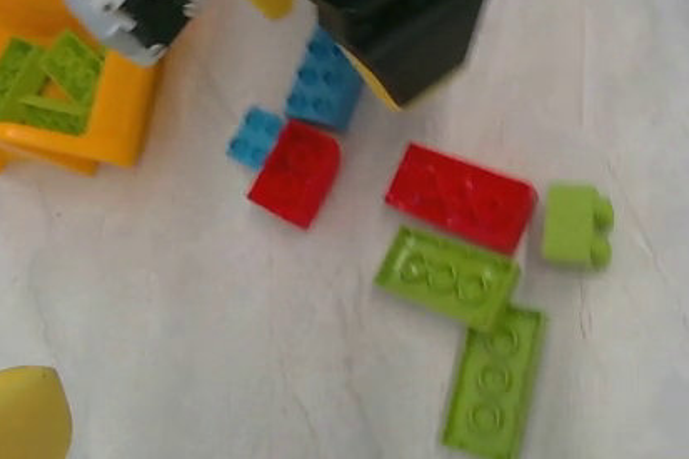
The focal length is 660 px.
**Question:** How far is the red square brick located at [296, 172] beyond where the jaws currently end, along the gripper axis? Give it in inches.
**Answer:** 9.0 inches

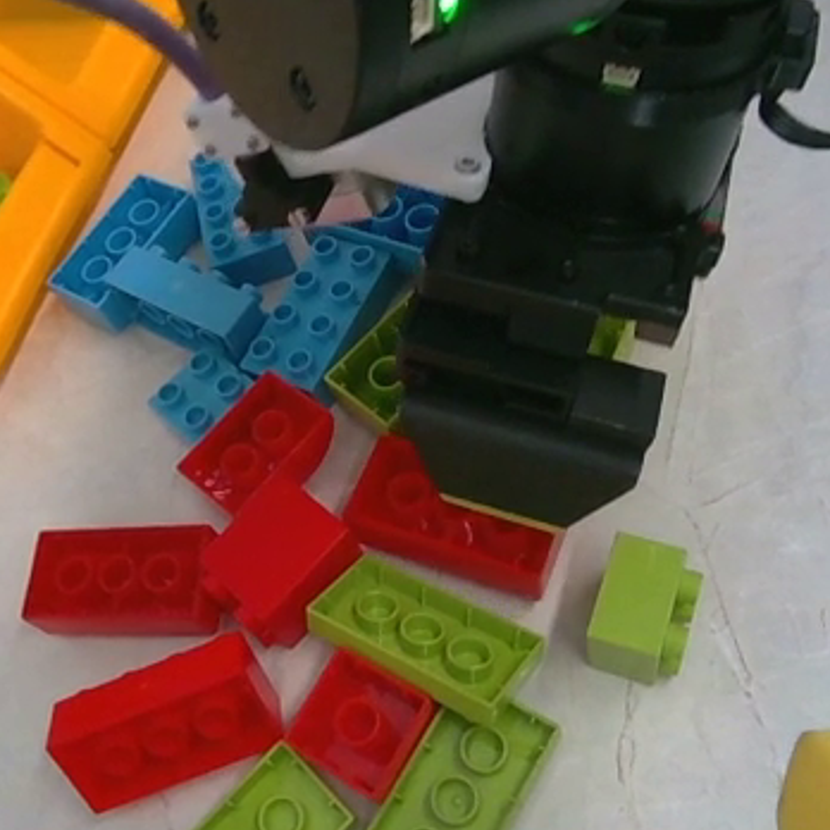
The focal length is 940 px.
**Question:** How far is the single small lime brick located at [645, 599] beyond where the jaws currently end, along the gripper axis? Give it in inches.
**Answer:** 5.4 inches

